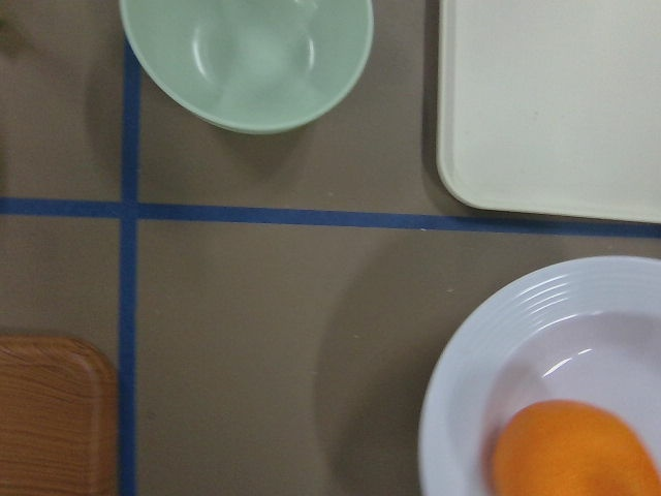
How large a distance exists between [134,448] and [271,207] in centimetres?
16.9

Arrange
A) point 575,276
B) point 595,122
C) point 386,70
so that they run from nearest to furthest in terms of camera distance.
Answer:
point 575,276 → point 386,70 → point 595,122

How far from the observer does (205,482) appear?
0.968ft

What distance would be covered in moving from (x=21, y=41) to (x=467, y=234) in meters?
0.31

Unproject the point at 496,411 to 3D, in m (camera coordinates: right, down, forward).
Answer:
(0.101, 0.098, 0.292)

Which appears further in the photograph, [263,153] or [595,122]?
[595,122]

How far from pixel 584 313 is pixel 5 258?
34.7cm

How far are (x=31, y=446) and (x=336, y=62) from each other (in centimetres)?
27.8

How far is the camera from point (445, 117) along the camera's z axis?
32.2 cm

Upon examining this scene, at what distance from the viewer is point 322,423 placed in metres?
0.31

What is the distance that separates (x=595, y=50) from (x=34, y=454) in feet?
1.51

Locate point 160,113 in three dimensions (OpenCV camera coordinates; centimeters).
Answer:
(-10.7, -8.6, 30.2)

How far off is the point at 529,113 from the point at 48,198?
0.33m

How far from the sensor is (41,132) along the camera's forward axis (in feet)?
0.95

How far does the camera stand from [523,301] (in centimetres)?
28.6

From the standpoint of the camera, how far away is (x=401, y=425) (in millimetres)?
319

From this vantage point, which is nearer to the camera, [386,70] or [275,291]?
[275,291]

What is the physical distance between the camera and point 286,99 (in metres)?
0.29

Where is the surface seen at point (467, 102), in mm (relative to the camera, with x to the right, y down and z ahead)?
(96, -103, 337)

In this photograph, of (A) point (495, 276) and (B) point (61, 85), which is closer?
(B) point (61, 85)

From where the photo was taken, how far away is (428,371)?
0.33 meters

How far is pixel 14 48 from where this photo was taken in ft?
0.95

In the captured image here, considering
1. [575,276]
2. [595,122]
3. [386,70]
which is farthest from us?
[595,122]
